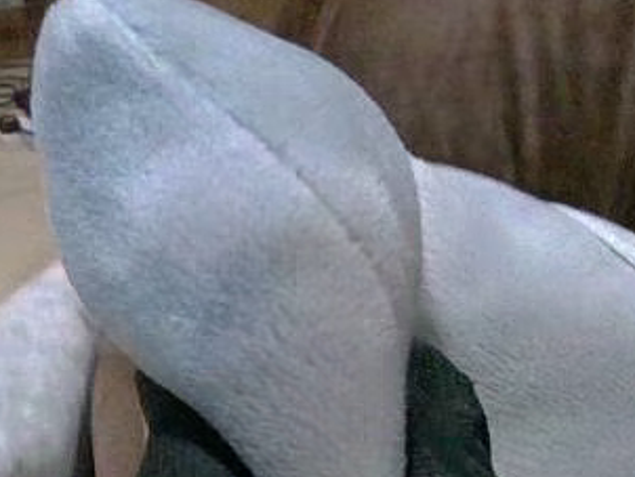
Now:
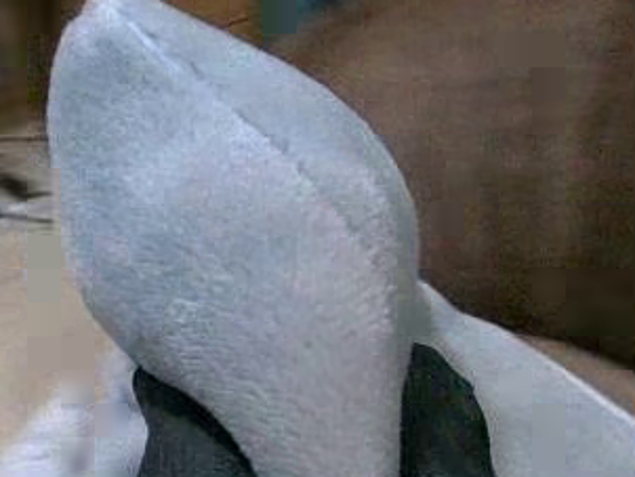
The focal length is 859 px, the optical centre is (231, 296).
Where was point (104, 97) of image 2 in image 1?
moved
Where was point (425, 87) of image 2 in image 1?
out of view
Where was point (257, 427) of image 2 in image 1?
moved
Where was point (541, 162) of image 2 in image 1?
[615, 57]
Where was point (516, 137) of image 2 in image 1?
[592, 27]
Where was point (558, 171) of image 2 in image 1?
[633, 67]
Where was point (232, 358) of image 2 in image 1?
moved
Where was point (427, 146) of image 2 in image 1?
[496, 26]
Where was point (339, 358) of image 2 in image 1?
moved
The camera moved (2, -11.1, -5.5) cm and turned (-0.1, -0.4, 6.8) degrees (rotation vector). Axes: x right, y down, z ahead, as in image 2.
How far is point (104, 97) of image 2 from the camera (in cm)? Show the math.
In image 1: it moved, so can't triangulate
Depth by eye ~ 7.8 cm
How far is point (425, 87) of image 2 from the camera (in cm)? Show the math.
In image 1: out of view, so can't triangulate
Depth by eye ~ 72.7 cm
